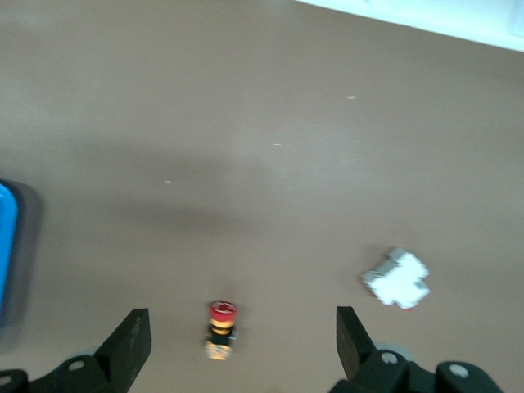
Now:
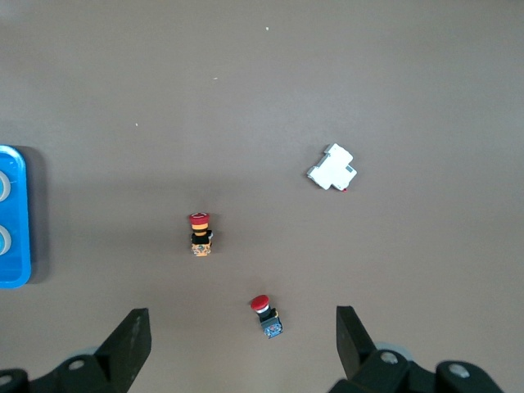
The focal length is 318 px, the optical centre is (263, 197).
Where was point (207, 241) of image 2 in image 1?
[227, 342]
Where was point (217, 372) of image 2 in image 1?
out of view
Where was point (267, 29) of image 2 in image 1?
[351, 97]
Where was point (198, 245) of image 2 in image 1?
[216, 345]
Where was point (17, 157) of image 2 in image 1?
[8, 199]
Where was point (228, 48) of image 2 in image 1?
[298, 111]
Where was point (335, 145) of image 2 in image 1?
[409, 255]
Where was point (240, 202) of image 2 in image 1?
[275, 297]
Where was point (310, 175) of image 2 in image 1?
[368, 283]
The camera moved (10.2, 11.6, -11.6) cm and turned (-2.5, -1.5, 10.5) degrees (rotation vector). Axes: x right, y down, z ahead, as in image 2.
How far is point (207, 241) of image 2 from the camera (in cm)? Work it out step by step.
In image 1: (227, 342)
Lens distortion: small
Without the rotation = (227, 342) rotated by (2.5, 1.5, -10.5) degrees = (261, 329)
Shift in y = 329 - 241 = 88 px
Pixels from centre = 329 - 197 = 132 px
Depth = (focal length · move down - pixels from centre · move ahead) / shift = (318 · 11.6 - 132 · (-11.6)) / 88 = (3688.8 - (-1531.2)) / 88 = 5220 / 88 = 59.3 cm
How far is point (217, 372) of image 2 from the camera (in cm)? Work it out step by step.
In image 1: out of view, so can't triangulate
Depth ≈ 66.0 cm
